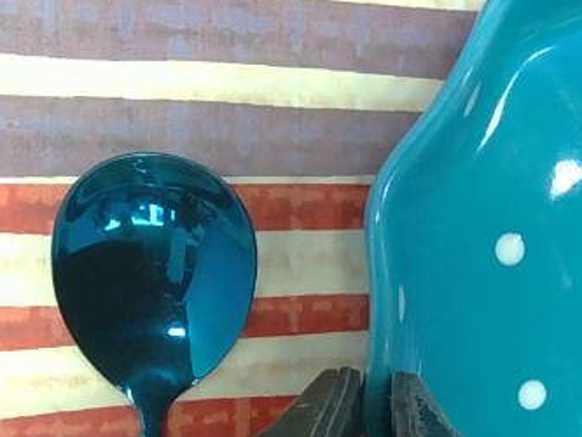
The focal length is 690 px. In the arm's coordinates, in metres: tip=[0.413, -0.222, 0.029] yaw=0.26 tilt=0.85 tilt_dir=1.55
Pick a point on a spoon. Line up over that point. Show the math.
Spoon: pixel (152, 250)
Spot straight below the gripper: (374, 379)
Offset right in the image ~ -0.045 m
Offset up in the image ~ 0.028 m
Image right, in the arm's axes = (cos(yaw), sin(yaw)) = (cos(0.26), sin(0.26)) = (0.966, 0.257)
Image up, in the arm's axes = (-sin(yaw), cos(yaw)) = (-0.257, 0.966)
Move = offset right * image right + offset up * image up = -0.045 * (0.966, 0.257) + 0.028 * (-0.257, 0.966) = (-0.051, 0.015) m
New position = tip + move = (0.413, -0.222) + (-0.051, 0.015) = (0.362, -0.207) m
Distance to move = sqrt((-0.051)**2 + 0.015**2) = 0.053 m
Lined up already (within 0.02 m)? 0.053 >= 0.02, so no
